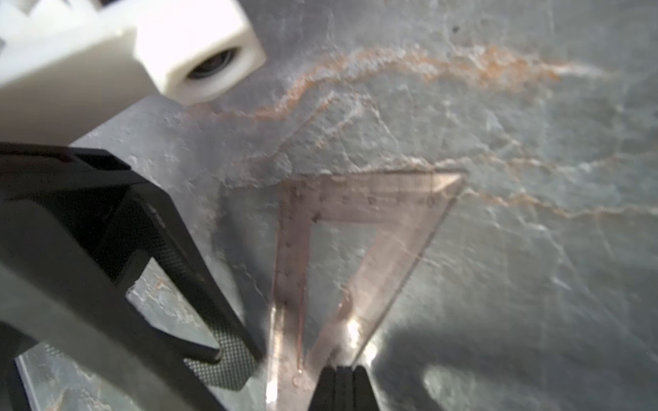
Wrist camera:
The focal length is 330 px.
How much distance separates the camera from the triangle ruler @ [371, 200]? Answer in a sentence.

The triangle ruler @ [371, 200] lies at roughly 110 mm from the camera.

In this image, is the surface at [549, 63] over 160 mm away from the camera?

No

How far is the surface at [300, 53] to the triangle ruler @ [371, 200]? Answer in a sentence.

The distance from the surface at [300, 53] to the triangle ruler @ [371, 200] is 65 mm.

Which lies at a shorter distance from the camera: the surface at [265, 382] or the surface at [614, 3]? Answer in a sentence.

Between the surface at [614, 3] and the surface at [265, 382], the nearer to the camera turns out to be the surface at [614, 3].

Find the distance between the surface at [492, 383] and the camera. Tell me briefly.

The depth of the surface at [492, 383] is 87 mm.

